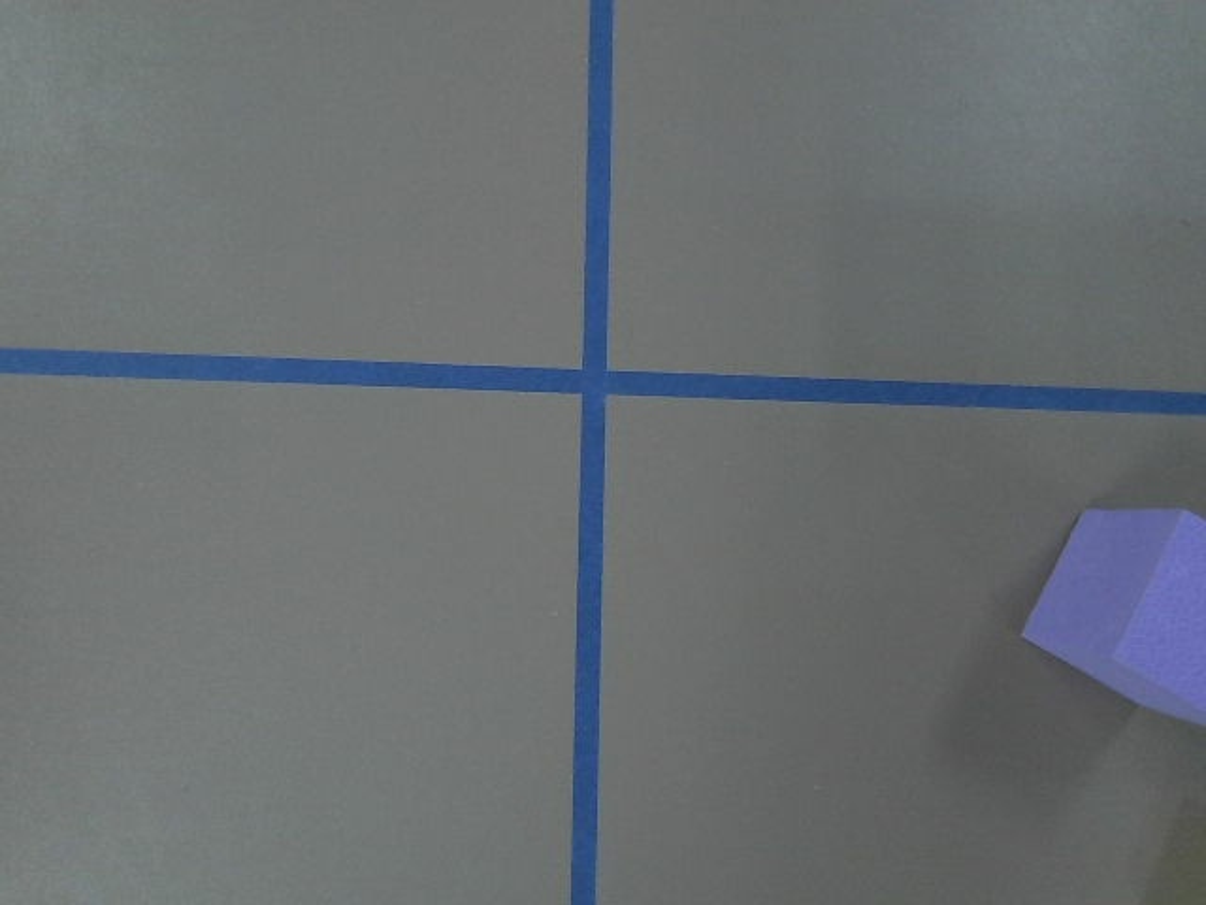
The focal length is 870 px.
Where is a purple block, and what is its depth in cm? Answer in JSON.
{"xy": [1133, 613], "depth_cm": 30.5}
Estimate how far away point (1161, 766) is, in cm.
36.6
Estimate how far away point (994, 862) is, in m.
0.359
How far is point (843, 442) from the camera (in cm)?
36.3
